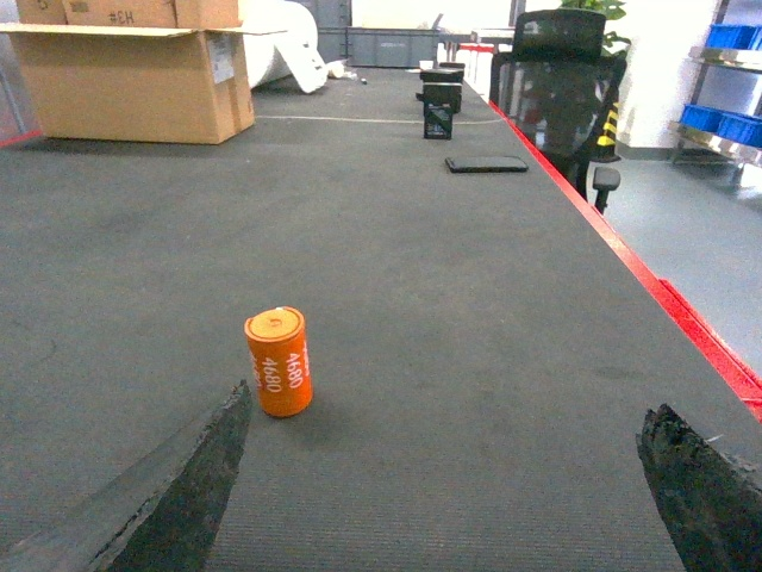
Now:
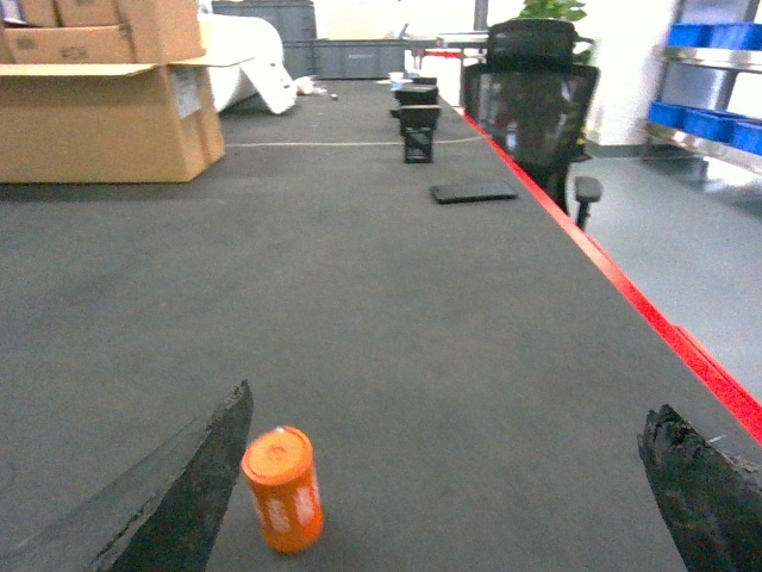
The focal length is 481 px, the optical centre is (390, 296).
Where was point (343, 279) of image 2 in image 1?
[353, 226]
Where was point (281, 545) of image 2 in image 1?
[272, 408]
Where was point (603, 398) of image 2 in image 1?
[579, 328]
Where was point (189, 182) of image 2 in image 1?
[219, 145]
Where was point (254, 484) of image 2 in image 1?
[252, 342]
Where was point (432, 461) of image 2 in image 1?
[414, 363]
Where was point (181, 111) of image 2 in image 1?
[216, 76]
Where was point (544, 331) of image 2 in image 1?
[534, 276]
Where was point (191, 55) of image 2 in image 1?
[228, 25]
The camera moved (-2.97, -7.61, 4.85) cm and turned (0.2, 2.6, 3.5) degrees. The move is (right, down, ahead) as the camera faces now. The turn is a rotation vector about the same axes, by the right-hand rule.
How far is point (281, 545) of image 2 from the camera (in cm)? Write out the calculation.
Match in image 1: (272, 408)
Lens distortion: small
Without the rotation = (272, 408) rotated by (-0.2, -2.6, -3.5) degrees = (256, 419)
Shift in y = 419 - 545 = -126 px
Pixels from centre = 419 - 296 = 123 px
Depth = (focal length · move down - pixels from centre · move ahead) / shift = (481 · (-7.61) - 123 · 4.85) / (-126) = (-3660.41 - 596.55) / (-126) = -4256.96 / (-126) = 33.8 cm
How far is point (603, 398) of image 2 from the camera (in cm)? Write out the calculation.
Match in image 1: (579, 328)
Lens distortion: small
Without the rotation = (579, 328) rotated by (-0.2, -2.6, -3.5) degrees = (556, 318)
Shift in y = 318 - 398 = -80 px
Pixels from centre = 318 - 296 = 22 px
Depth = (focal length · move down - pixels from centre · move ahead) / shift = (481 · (-7.61) - 22 · 4.85) / (-80) = (-3660.41 - 106.7) / (-80) = -3767.11 / (-80) = 47.1 cm
